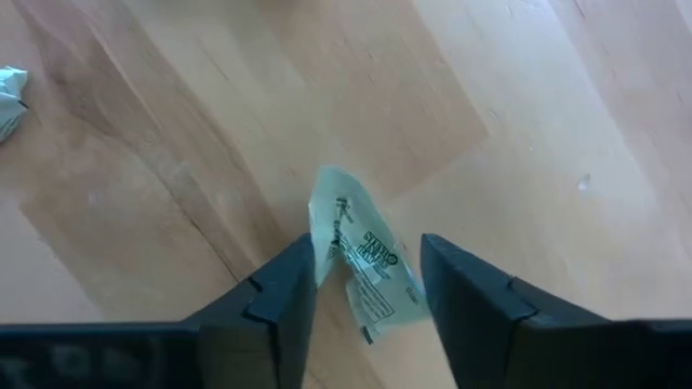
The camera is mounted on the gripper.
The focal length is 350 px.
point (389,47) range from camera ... 11.2 centimeters
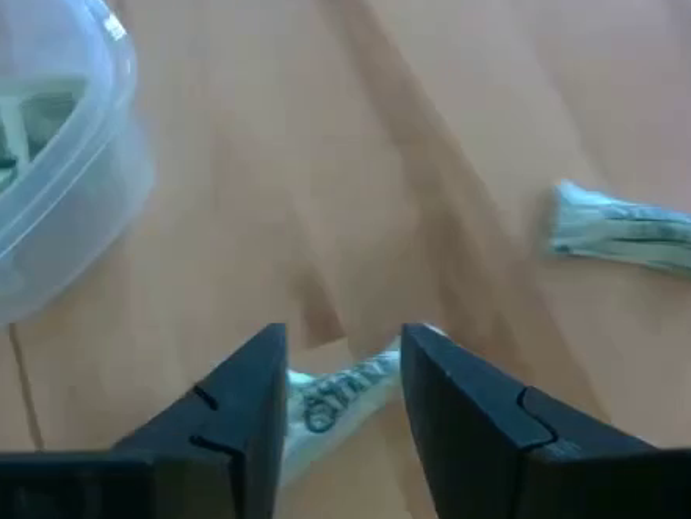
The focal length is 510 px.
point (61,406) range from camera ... 13.0 centimeters
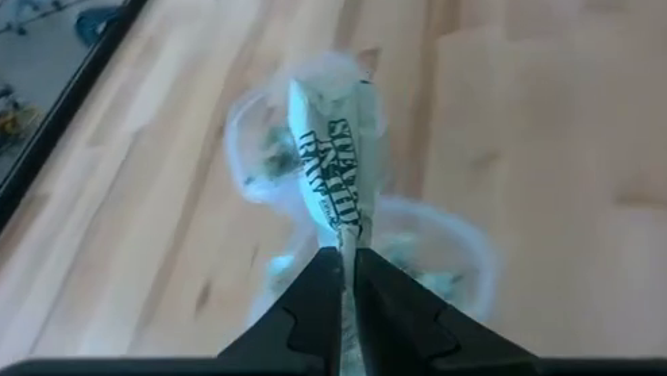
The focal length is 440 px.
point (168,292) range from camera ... 27.8 centimeters
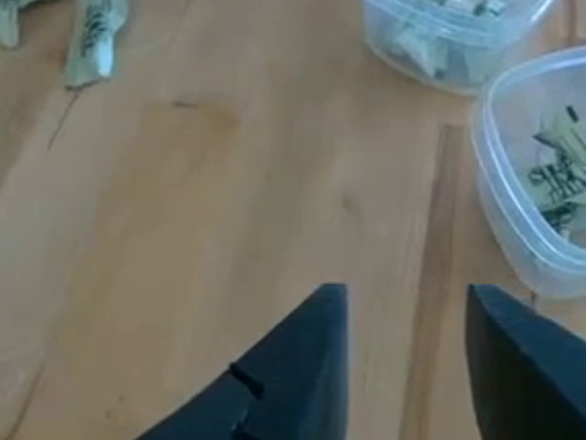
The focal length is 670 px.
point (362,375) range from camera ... 24.5 centimeters
